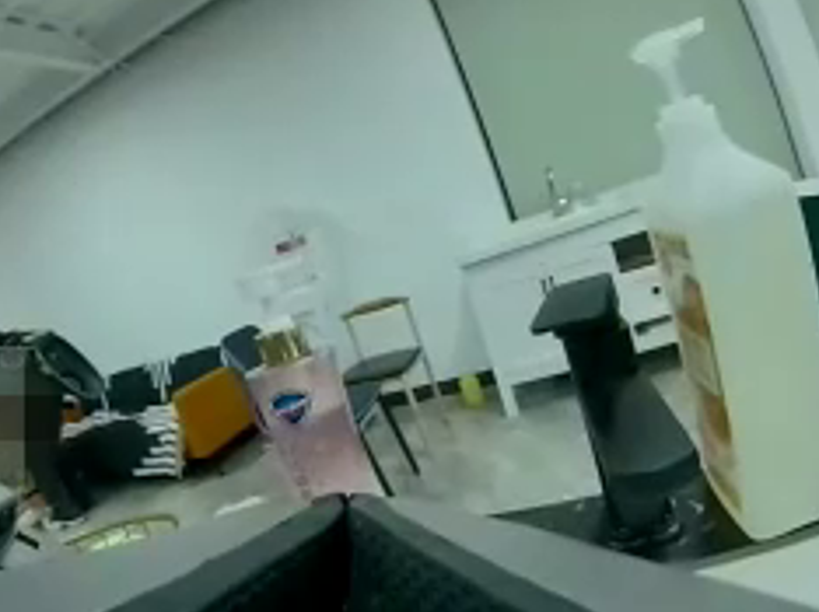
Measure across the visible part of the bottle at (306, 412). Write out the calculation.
Physical size ~ 6.4 cm
Edge pixels: (265, 427), (344, 399)
Apparent size = sqrt((344 - 265)**2 + (427 - 399)**2) = 84 px
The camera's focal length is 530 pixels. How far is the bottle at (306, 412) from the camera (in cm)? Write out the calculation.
Distance = focal length * physical size / apparent size = 530 * 6.4 / 84 = 40.4 cm
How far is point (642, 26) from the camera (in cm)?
243.3
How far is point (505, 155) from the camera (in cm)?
272.7
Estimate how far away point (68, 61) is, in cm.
306.1
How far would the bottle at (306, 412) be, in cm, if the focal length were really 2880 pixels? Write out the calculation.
Distance = focal length * physical size / apparent size = 2880 * 6.4 / 84 = 219.4 cm
